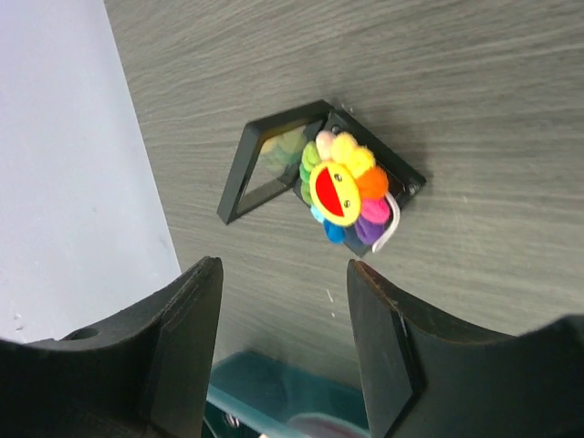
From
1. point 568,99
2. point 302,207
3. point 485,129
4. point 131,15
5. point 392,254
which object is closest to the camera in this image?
point 568,99

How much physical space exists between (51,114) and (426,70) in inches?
15.09

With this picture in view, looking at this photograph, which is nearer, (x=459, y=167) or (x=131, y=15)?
(x=459, y=167)

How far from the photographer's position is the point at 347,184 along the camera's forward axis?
0.193 metres

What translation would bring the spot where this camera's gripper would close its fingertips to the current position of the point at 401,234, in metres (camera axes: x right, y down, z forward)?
(0.071, -0.010, 0.073)

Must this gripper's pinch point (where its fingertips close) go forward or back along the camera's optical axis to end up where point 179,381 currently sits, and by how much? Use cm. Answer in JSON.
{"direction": "back", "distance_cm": 6.0}

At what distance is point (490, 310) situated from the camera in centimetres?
20.0

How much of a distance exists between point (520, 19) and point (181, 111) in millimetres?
278

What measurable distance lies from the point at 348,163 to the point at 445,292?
100 millimetres

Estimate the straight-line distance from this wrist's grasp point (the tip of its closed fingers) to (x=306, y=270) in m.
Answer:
0.148

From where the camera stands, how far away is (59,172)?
0.391m

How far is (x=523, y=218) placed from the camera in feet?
0.568

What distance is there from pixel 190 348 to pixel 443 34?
174 mm

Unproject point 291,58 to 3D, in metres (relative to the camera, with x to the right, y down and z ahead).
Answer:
(-0.001, -0.105, 0.232)

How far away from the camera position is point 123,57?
1.226 feet

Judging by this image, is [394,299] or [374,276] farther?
[374,276]

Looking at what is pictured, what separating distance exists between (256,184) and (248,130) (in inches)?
2.68

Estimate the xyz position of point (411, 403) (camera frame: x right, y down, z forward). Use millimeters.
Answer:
(24, 38, 73)

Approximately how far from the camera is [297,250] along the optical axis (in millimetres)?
294

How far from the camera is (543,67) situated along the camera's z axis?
14.8 centimetres

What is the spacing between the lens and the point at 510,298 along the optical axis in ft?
0.626

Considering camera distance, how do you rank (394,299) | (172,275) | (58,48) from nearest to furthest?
(394,299) < (58,48) < (172,275)

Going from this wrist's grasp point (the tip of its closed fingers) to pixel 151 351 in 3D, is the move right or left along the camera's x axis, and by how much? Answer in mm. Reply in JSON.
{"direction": "left", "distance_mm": 25}

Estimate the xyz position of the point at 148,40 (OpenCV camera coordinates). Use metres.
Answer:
(-0.136, -0.170, 0.334)

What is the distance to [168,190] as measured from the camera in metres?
0.410

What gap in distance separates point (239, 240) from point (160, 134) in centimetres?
14.6

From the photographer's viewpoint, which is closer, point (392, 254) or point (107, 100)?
point (392, 254)
